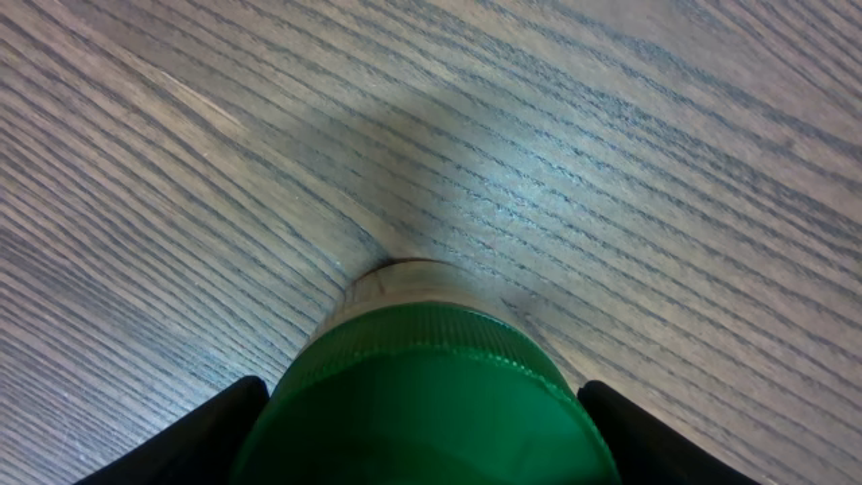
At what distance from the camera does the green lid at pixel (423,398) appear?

approx. 6.5 centimetres

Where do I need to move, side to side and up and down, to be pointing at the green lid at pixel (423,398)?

left by 0.0 centimetres / up by 2.3 centimetres

